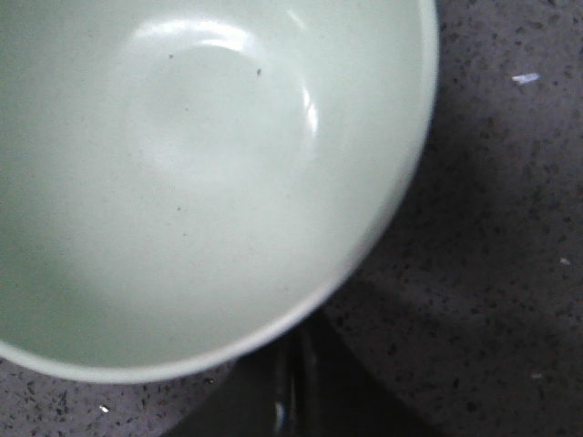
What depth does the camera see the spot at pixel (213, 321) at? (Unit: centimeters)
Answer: 9.8cm.
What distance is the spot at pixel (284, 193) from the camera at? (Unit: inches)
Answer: 5.1in.
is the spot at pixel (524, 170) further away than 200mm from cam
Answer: No.
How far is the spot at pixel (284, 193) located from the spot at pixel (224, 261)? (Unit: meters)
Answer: 0.026m.
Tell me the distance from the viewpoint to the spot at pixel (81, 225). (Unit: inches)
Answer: 5.1in.
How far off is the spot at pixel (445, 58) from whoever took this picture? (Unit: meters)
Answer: 0.141m.
